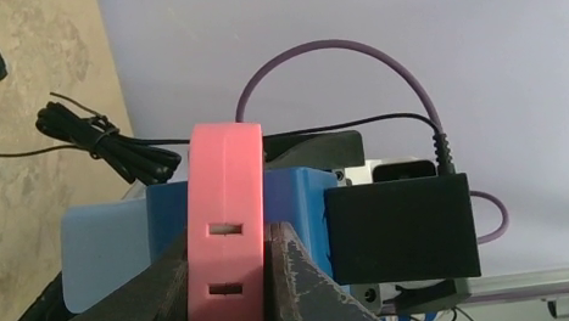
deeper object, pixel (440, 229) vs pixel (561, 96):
pixel (561, 96)
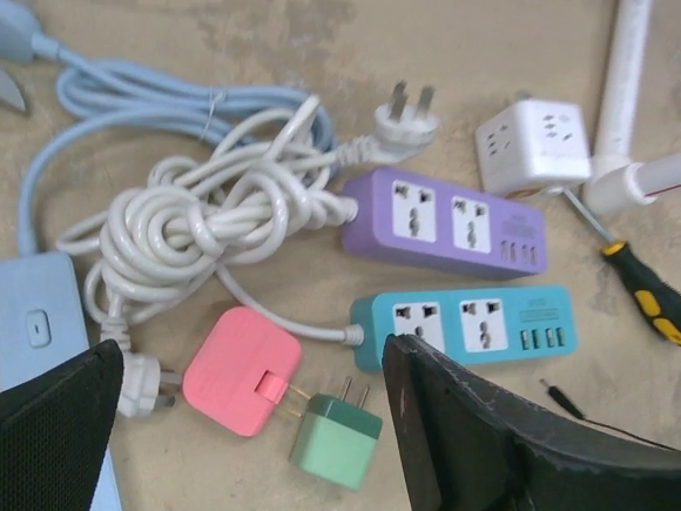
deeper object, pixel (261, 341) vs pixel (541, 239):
pixel (541, 239)
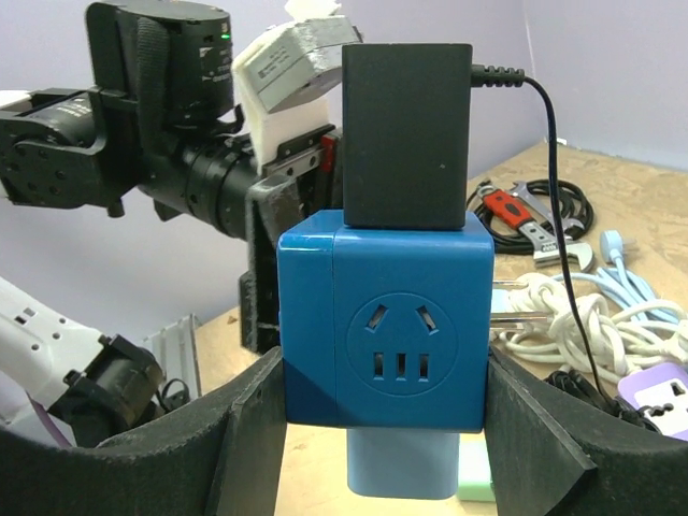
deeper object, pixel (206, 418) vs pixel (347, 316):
pixel (347, 316)
